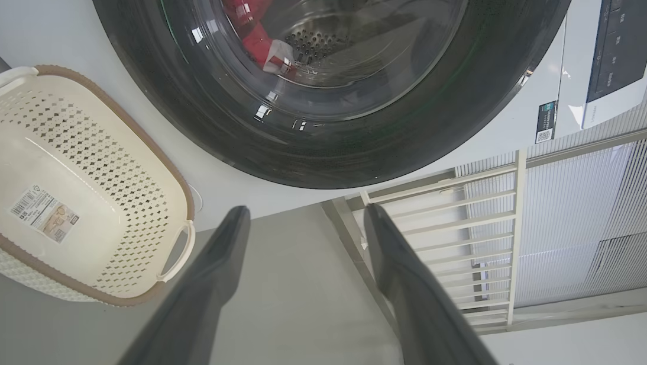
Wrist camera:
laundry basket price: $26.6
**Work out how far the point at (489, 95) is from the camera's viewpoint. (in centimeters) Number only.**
34.9

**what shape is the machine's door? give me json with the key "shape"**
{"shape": "round"}

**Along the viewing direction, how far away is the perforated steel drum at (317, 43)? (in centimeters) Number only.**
43.2

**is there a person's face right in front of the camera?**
no, there's no face right in front of the camera.

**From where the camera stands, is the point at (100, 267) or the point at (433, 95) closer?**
point at (433, 95)

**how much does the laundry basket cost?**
the laundry basket costs $26.6.

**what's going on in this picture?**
a gripper's two dark fingers are in front of a white front-loading machine with a round glass door, with a cream plastic basket on the left and a white rack on the right.

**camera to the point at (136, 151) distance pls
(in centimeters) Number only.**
45.0

